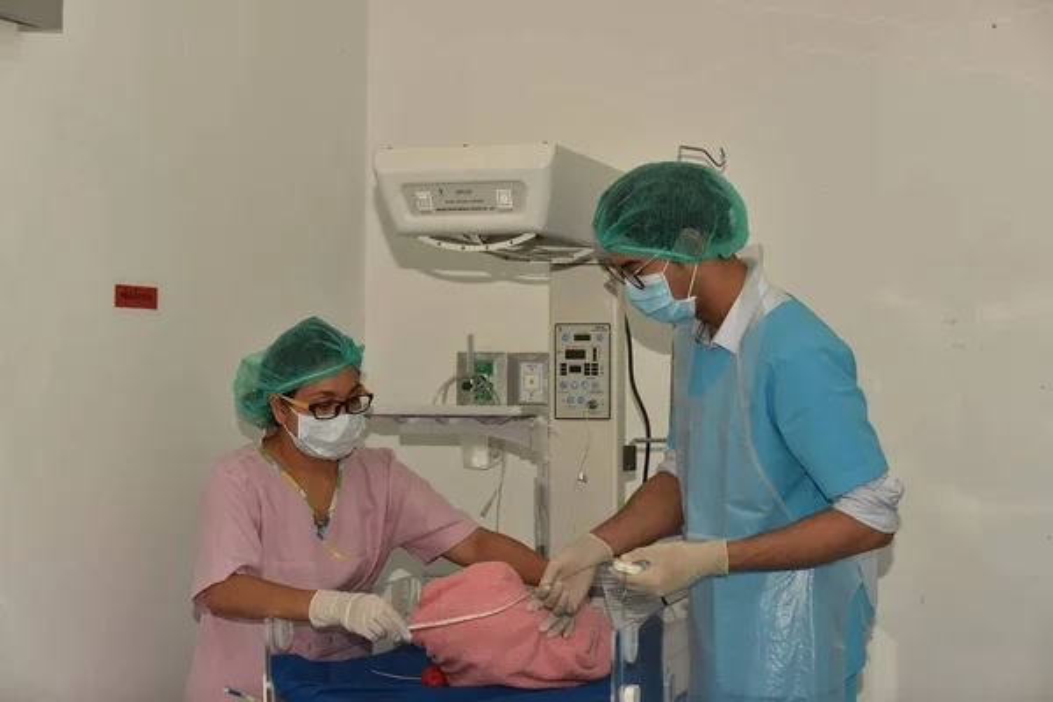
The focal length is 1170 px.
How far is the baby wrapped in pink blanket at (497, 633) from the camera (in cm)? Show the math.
Opposite edges: (408, 625), (611, 625)
Physical span ≈ 32.4 cm
Span in pixels = 611 - 408 = 203 px
Distance from the camera = focal length × physical span / span in pixels = 1170 × 32.4 / 203 = 186.7 cm
